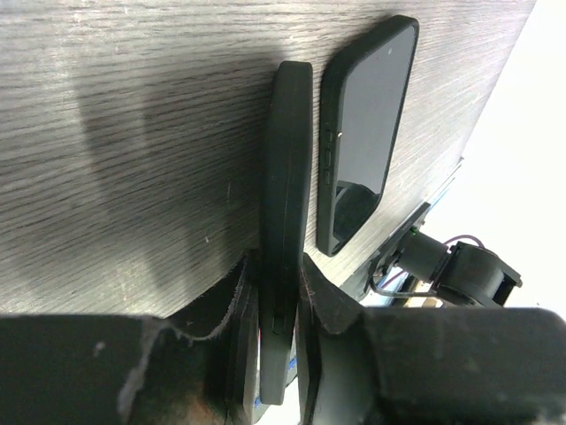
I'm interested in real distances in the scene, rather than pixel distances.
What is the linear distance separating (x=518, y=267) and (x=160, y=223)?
32.30 inches

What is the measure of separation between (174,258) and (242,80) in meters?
0.071

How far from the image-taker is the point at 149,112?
96 mm

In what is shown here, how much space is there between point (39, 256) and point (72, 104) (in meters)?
0.041

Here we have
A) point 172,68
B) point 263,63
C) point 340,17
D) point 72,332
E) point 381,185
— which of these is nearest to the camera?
point 72,332

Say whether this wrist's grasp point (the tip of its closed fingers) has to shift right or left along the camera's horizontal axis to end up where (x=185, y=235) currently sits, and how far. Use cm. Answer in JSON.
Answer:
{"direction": "left", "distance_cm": 3.4}

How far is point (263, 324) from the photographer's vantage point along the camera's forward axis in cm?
12.4

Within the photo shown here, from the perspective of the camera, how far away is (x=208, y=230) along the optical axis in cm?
14.3

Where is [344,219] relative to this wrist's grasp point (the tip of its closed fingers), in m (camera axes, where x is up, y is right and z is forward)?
(0.015, 0.045, 0.090)

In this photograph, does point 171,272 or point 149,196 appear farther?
point 171,272

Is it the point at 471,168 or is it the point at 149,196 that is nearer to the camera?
the point at 149,196

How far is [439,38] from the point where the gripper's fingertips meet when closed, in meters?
0.217

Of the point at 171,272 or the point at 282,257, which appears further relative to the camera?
the point at 171,272

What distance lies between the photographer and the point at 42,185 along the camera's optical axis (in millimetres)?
82

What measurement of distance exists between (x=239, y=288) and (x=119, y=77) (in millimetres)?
65

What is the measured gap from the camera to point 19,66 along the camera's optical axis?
0.068 metres

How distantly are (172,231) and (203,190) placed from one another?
0.019m

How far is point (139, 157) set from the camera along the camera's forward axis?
100 mm

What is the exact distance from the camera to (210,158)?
0.124 metres

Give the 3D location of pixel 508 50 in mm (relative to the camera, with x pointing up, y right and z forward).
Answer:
(250, 343, 526)

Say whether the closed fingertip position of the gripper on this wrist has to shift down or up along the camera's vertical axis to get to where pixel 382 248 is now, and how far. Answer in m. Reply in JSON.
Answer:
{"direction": "down", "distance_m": 0.027}

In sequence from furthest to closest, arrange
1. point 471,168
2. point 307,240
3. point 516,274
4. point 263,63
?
point 471,168 → point 516,274 → point 307,240 → point 263,63

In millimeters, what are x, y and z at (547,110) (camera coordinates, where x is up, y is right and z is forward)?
(174, 442, 575)

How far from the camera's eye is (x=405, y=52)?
185mm

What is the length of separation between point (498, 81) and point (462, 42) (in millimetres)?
366

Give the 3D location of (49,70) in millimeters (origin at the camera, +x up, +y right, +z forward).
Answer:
(30, -50, 72)

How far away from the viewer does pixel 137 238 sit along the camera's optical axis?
0.114 m
